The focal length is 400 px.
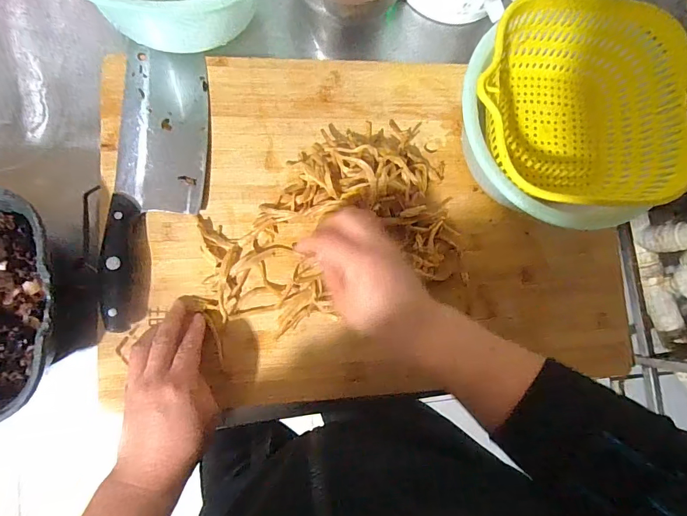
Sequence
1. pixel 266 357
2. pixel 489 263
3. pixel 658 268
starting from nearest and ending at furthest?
pixel 266 357, pixel 489 263, pixel 658 268

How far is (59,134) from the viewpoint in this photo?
42.6 centimetres

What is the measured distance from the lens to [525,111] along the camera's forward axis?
0.427 metres

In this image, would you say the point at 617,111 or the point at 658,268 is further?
the point at 658,268

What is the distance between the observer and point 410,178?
1.378ft

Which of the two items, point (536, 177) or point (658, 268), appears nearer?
point (536, 177)

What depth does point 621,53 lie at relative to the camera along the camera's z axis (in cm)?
40.7

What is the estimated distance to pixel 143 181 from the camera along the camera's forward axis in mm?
396

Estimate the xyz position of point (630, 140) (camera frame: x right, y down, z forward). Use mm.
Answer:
(298, -122, 415)

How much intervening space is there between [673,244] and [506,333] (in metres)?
0.976

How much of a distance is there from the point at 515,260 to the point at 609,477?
0.789 feet

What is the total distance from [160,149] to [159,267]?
0.389ft

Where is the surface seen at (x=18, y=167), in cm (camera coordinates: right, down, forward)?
(-35.0, -9.8, 42.9)

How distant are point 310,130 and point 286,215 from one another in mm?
101

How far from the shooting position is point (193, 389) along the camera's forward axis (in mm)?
329

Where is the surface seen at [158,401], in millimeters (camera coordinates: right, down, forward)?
(-146, 114, 316)

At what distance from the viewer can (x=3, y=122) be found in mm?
423

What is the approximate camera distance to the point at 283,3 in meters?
0.509

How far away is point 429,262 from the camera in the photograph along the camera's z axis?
41.4cm

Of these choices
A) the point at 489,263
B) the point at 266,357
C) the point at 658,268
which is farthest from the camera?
the point at 658,268

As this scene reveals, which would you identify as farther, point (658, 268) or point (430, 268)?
point (658, 268)

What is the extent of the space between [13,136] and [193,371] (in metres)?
0.327

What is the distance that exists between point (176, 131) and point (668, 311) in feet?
4.508
